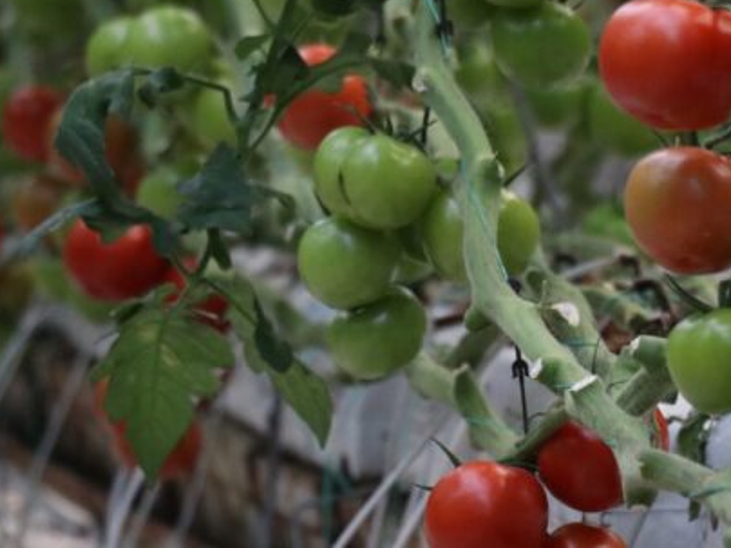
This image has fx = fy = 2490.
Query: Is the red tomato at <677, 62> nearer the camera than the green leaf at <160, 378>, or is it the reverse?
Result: the red tomato
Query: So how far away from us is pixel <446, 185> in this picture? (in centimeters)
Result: 129.6 cm
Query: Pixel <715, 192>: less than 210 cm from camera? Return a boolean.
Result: true
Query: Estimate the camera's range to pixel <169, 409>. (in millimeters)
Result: 1393 mm
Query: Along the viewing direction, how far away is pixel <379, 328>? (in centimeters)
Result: 133.5 cm
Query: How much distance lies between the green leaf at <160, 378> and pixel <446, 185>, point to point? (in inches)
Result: 8.5 in
